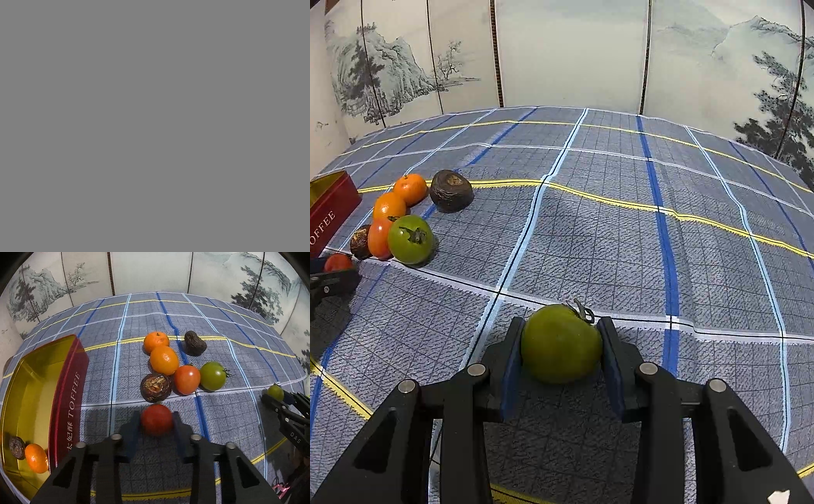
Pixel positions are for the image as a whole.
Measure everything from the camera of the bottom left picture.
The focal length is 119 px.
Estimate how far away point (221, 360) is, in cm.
17.4
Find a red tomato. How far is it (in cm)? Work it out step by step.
Pixel: (156, 419)
Edges: (143, 427), (171, 412)
Size in the image = sqrt((171 - 143)^2 + (427 - 412)^2) = 32 px
Physical size ≈ 2.9 cm
Depth = focal length * physical size / size in the image = 119 * 2.9 / 32 = 10.8 cm
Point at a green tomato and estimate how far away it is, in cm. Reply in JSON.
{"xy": [212, 376], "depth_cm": 12.2}
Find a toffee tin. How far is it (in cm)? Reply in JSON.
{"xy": [63, 391], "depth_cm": 9.6}
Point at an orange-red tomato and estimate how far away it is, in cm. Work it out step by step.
Pixel: (187, 379)
Edges: (187, 364), (187, 394)
Size in the image = 394 - 364 = 30 px
Physical size ≈ 3.3 cm
Depth = focal length * physical size / size in the image = 119 * 3.3 / 30 = 13.1 cm
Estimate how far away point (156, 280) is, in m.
0.538
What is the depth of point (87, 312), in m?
0.284
